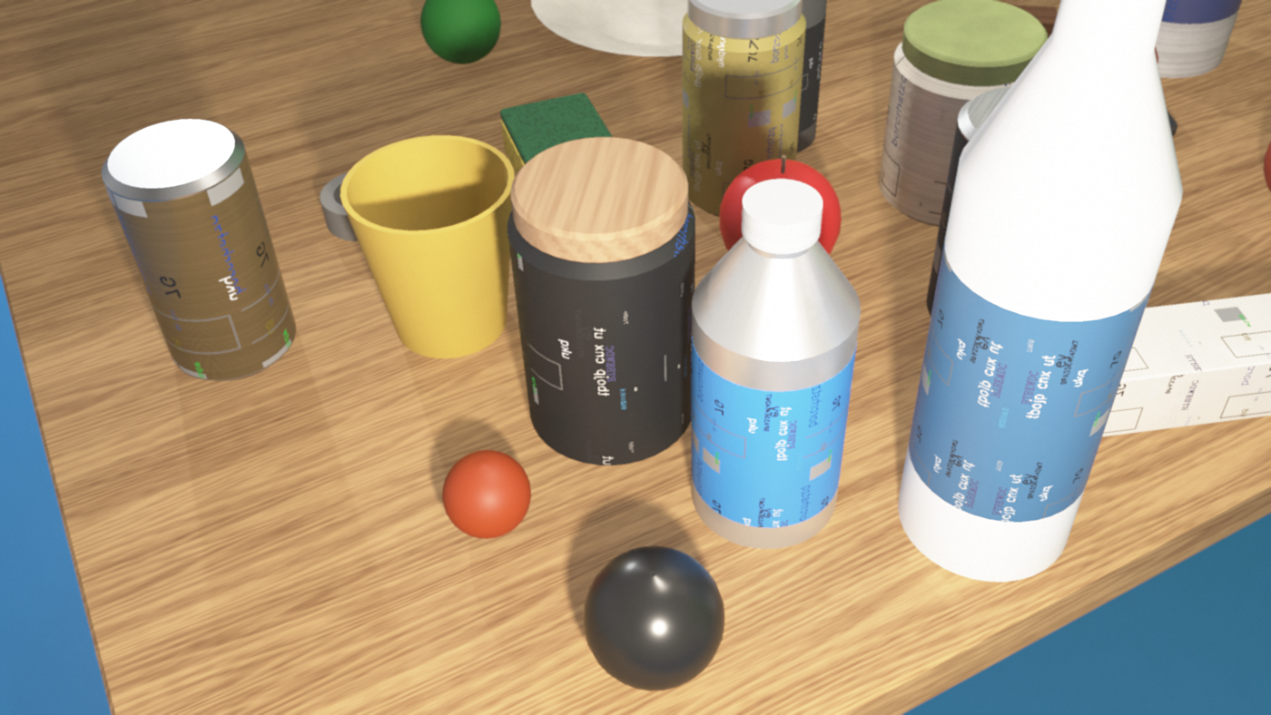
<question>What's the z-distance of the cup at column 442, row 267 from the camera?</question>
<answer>0.592 meters</answer>
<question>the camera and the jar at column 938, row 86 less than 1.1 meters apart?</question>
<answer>yes</answer>
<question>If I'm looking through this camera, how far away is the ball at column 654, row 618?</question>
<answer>0.459 meters</answer>
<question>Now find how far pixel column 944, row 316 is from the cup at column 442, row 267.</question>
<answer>0.249 meters</answer>
